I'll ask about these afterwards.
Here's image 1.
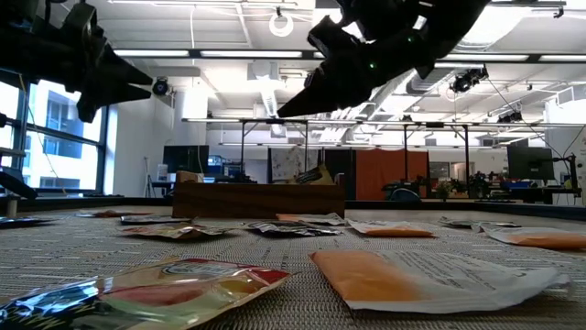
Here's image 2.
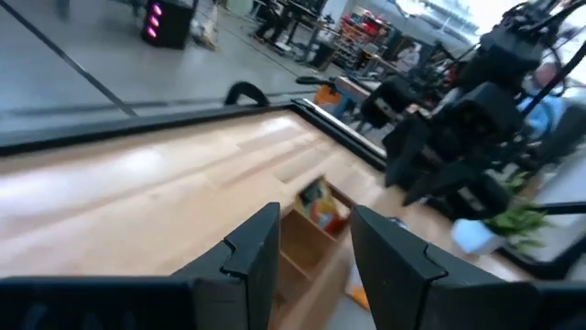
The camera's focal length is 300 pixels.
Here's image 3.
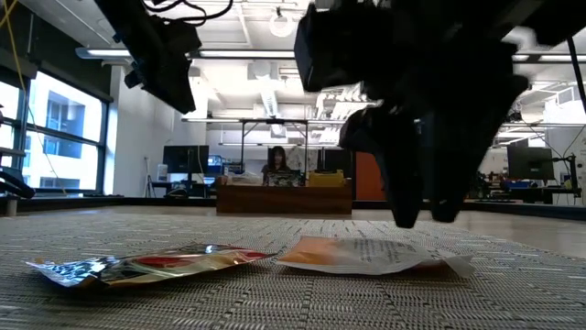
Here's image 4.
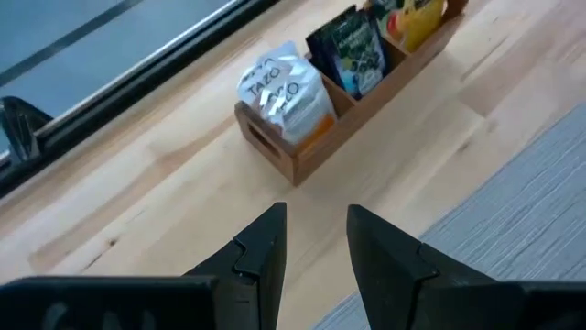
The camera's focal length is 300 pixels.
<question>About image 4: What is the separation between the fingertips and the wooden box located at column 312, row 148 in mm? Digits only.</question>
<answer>146</answer>
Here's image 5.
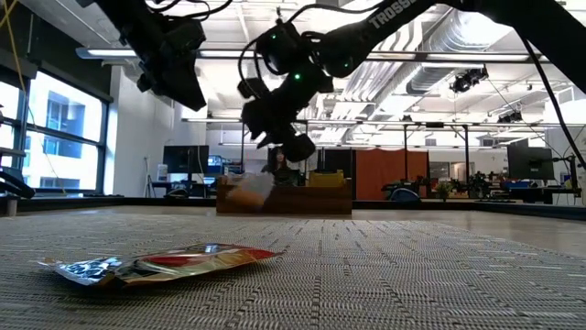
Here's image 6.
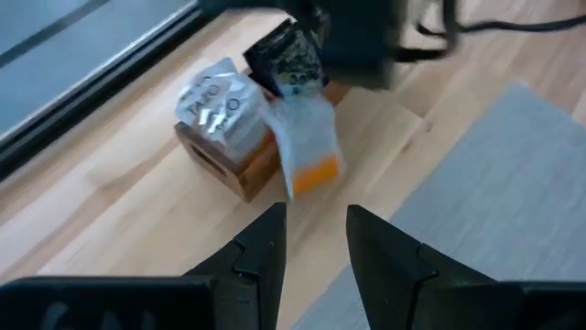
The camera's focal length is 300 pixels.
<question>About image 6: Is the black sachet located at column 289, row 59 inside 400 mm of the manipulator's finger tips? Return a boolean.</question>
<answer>true</answer>
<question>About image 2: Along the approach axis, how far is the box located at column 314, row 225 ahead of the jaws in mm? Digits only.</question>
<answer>216</answer>
